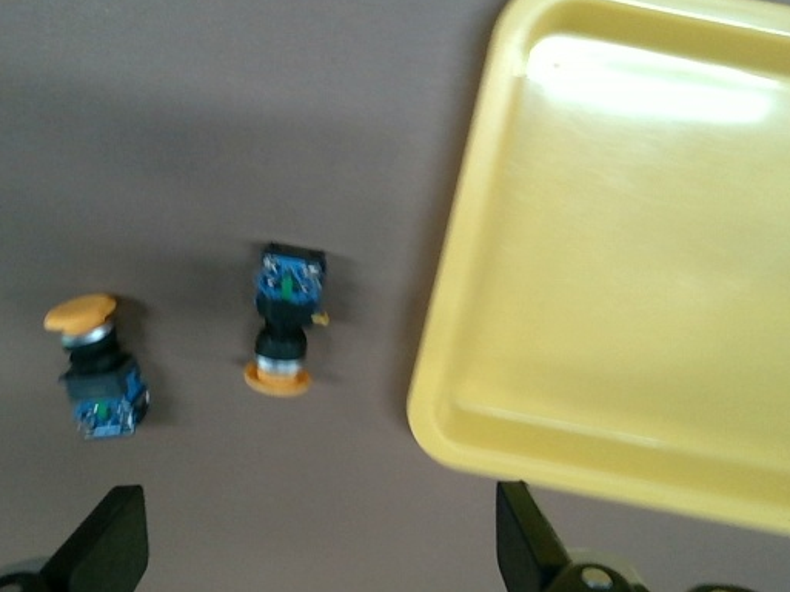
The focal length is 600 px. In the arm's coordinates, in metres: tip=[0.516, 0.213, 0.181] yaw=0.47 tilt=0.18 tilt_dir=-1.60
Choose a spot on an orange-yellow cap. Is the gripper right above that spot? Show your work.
Orange-yellow cap: pixel (82, 313)
Spot straight below the gripper: (366, 291)
Offset right in the picture ≈ -0.158 m
Offset up in the picture ≈ -0.006 m
Picture right, in the arm's axes = (cos(yaw), sin(yaw)) = (cos(0.47), sin(0.47)) = (0.892, 0.453)
Picture up, in the arm's axes = (-sin(yaw), cos(yaw)) = (-0.453, 0.892)
Move = offset right · picture right + offset up · picture up = -0.158 · (0.892, 0.453) + (-0.006) · (-0.453, 0.892) = (-0.138, -0.077) m
Target = tip + move = (0.516, 0.213) + (-0.138, -0.077) = (0.378, 0.136) m
Distance to move = √((-0.138)² + (-0.077)²) = 0.158 m
Lined up (within 0.02 m)? 0.158 ≥ 0.02, so no
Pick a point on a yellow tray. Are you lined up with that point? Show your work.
Yellow tray: pixel (636, 339)
Spot straight below the gripper: (366, 291)
Offset right in the picture ≈ 0.156 m
Offset up in the picture ≈ -0.029 m
Picture right, in the arm's axes = (cos(yaw), sin(yaw)) = (cos(0.47), sin(0.47)) = (0.892, 0.453)
Picture up, in the arm's axes = (-sin(yaw), cos(yaw)) = (-0.453, 0.892)
Move = offset right · picture right + offset up · picture up = 0.156 · (0.892, 0.453) + (-0.029) · (-0.453, 0.892) = (0.152, 0.045) m
Target = tip + move = (0.516, 0.213) + (0.152, 0.045) = (0.668, 0.258) m
Distance to move = √(0.152² + 0.045²) = 0.159 m
Lined up (within 0.02 m)? 0.159 ≥ 0.02, so no
